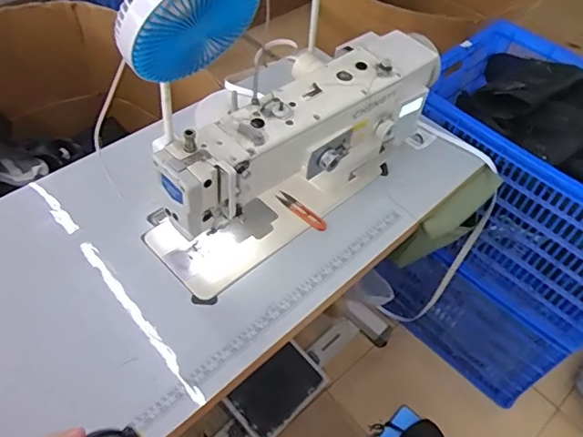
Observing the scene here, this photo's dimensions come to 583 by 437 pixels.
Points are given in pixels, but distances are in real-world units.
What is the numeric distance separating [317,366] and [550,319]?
2.105ft

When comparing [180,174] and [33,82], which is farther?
[33,82]

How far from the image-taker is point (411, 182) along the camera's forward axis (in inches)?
40.91

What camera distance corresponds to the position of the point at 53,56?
4.537ft

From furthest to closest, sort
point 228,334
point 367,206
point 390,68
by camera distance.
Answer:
1. point 367,206
2. point 390,68
3. point 228,334

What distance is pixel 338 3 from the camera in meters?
1.72

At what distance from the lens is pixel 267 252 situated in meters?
0.89

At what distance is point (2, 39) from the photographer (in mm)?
1297

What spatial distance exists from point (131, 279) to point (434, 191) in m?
0.61

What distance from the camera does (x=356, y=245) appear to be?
2.985 feet

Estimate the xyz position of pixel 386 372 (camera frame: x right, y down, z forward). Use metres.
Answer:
(0.290, 0.471, 1.547)

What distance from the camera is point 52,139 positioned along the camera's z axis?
4.762ft

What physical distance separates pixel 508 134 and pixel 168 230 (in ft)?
2.51

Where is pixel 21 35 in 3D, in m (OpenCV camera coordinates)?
(-0.697, -0.471, 1.308)

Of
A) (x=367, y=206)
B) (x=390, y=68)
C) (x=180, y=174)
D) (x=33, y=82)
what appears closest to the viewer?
(x=180, y=174)

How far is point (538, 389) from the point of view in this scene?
5.093 feet

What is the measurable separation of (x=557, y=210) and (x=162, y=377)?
84.8cm

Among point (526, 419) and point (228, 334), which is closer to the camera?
point (228, 334)

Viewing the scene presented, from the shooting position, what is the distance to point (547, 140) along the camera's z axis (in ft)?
3.70

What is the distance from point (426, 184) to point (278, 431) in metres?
0.79

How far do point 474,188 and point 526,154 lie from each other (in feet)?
0.45

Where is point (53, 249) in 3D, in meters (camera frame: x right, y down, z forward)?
(-0.393, 0.052, 0.836)
